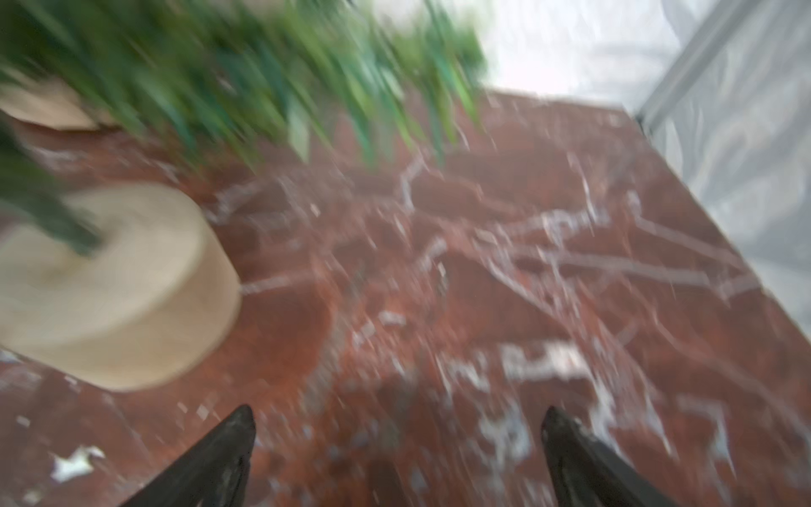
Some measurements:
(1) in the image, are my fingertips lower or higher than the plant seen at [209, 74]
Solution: lower
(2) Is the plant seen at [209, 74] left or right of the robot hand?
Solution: left
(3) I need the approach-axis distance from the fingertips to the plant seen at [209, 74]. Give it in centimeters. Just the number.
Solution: 0.8
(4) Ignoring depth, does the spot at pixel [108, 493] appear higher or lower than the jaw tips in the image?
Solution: lower
